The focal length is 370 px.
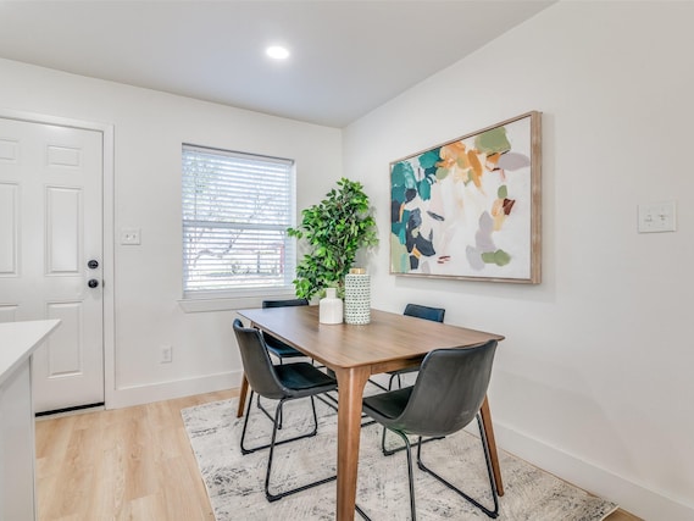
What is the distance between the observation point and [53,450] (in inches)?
82.4

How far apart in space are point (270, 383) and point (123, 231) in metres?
1.85

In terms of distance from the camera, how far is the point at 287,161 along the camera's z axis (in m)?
3.50

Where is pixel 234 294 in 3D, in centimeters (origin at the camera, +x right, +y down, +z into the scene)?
(-99, 30, 326)

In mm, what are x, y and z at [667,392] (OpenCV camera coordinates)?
(1314, 540, 1506)

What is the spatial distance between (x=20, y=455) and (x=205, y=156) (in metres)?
2.54

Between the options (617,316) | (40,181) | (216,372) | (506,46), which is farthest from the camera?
(216,372)

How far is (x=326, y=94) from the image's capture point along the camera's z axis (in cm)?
290

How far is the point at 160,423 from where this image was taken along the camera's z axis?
245 centimetres

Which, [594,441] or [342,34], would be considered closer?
[594,441]

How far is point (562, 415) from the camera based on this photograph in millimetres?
1858

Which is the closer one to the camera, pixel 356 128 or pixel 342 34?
pixel 342 34

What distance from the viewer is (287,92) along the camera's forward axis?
2852 millimetres

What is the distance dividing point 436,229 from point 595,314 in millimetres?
1091

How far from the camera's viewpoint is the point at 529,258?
6.43ft

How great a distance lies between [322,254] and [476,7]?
1.97 metres

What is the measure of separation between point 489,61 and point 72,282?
313cm

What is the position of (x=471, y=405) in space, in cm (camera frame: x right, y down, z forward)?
(47, 55, 140)

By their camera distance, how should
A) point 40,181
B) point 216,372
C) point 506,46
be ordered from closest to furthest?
1. point 506,46
2. point 40,181
3. point 216,372

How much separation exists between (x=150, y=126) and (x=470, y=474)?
125 inches

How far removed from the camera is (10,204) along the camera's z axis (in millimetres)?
2437

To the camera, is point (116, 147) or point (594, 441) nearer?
point (594, 441)

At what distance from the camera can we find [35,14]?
1.95 metres
